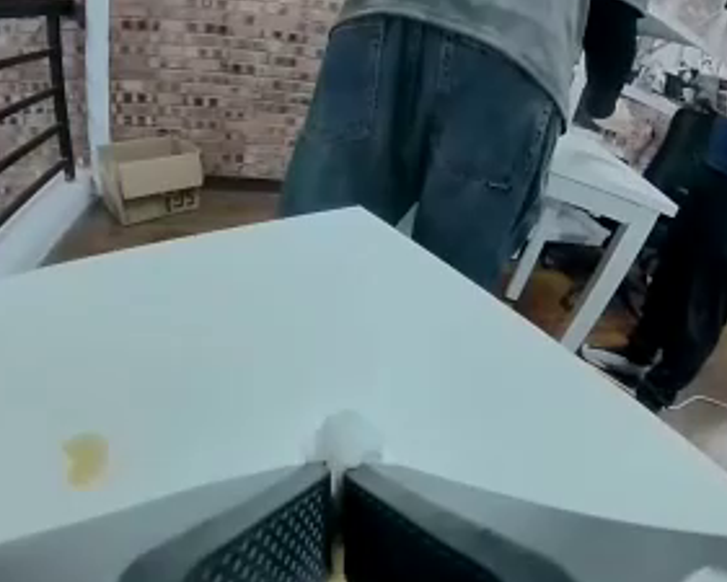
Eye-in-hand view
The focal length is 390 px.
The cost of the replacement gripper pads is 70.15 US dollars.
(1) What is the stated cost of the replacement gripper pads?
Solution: The stated cost of the replacement gripper pads is 70.15 US dollars.
(2) Find which of the yellow stain at (84, 459) and the point at (391, 430) lies farther from the camera.
Solution: point at (391, 430)
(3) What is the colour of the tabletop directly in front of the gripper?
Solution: White
(4) Compare the point at (166, 363) with the point at (539, 397): which one is closer to the camera?
Solution: point at (166, 363)
(5) Could you estimate how far the point at (645, 430) is from the camera, in cm? No need to be exact.
Solution: 18
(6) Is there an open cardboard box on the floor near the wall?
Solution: Yes, there is.
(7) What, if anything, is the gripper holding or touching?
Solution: The gripper appears to be touching or holding a small, blurry white object at its fingertips.
